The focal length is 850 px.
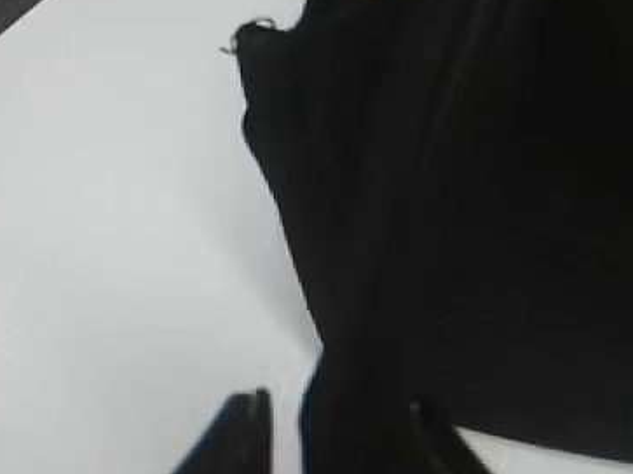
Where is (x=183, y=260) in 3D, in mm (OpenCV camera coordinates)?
(-58, 10, 372)

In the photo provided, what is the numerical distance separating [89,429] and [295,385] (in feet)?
0.291

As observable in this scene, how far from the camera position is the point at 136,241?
0.384 metres

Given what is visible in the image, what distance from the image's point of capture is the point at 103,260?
384 mm

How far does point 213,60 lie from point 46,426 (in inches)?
7.44

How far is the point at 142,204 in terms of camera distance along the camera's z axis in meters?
0.393

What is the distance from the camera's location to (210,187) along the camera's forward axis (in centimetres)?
38.8

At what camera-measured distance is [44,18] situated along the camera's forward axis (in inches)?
18.62

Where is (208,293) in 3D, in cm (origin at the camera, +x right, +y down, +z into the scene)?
(-4.6, 2.4, 36.1)

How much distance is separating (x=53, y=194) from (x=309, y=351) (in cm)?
15.8

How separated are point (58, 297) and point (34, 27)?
17.4 cm

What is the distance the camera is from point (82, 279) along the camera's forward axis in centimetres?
38.3

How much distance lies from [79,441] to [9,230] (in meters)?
0.114

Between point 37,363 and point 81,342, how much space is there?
2.1 centimetres

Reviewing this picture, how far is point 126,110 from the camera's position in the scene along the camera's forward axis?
424 mm

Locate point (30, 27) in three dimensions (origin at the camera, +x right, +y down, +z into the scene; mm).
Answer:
(-158, -116, 473)

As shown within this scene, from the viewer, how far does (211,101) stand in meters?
0.411

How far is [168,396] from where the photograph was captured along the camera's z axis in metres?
0.345
